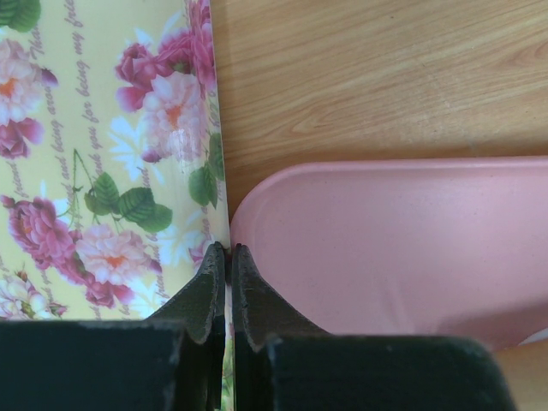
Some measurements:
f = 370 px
1. To line up the gripper with the small wooden rolling pin seen at 545,366, which way, left or right, should the small wooden rolling pin seen at 545,366 be moved in the camera's view? Format: JSON
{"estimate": "left"}
2. To spot the small wooden rolling pin seen at 545,366 near the beginning of an edge-to-edge sweep of the photo, should the sweep begin at the right or left edge? Format: JSON
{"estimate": "right"}
